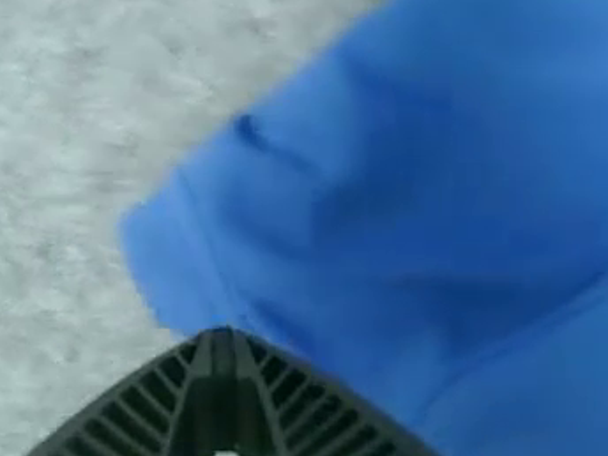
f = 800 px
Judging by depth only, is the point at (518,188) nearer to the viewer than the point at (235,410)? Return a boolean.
False
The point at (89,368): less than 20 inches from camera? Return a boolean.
True
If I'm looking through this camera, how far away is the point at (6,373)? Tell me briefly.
It's about 10.2 inches away.
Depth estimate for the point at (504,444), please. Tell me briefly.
About 7.8 inches.
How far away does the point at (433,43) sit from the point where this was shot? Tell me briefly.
Maybe 9.2 inches.
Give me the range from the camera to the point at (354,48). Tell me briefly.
9.4 inches or so.
